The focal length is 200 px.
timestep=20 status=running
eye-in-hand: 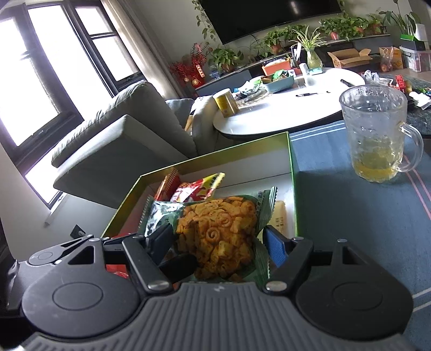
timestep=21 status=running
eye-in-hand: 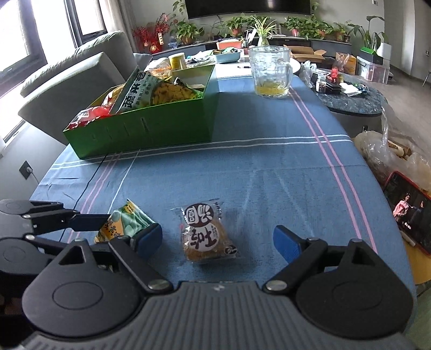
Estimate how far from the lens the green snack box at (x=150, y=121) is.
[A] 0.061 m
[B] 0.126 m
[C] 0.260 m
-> C
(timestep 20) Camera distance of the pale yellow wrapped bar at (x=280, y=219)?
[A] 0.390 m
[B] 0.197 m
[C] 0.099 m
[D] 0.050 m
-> B
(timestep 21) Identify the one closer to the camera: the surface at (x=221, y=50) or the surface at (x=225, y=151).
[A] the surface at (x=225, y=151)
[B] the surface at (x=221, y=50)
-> A
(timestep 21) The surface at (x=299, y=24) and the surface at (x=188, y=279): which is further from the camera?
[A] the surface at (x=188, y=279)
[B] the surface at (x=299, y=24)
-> B
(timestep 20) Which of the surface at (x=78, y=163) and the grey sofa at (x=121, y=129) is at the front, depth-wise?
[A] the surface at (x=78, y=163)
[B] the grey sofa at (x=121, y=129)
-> B
